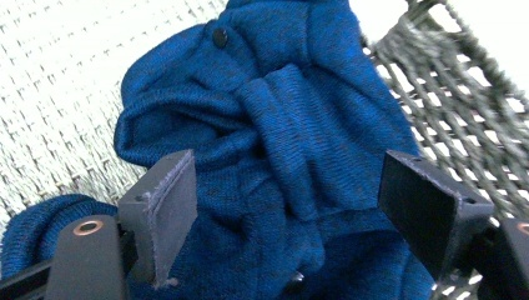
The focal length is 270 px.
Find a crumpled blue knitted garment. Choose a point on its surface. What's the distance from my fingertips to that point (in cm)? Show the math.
Where the fingertips would meet: at (287, 168), depth ~ 11.4 cm
Crumpled blue knitted garment: at (281, 144), depth ~ 13.6 cm
Ahead = object depth - fingertip depth = 13.6 - 11.4 = 2.2 cm
Right of the fingertips ~ -0.1 cm
Down from the fingertips ~ -1.0 cm
Distance = sqrt(ahead**2 + right**2 + down**2) = sqrt(2.2**2 + (-0.1)**2 + (-1.0)**2) = 2.4 cm
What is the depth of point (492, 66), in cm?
10.1
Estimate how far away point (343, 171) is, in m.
0.14
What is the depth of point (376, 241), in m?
0.15
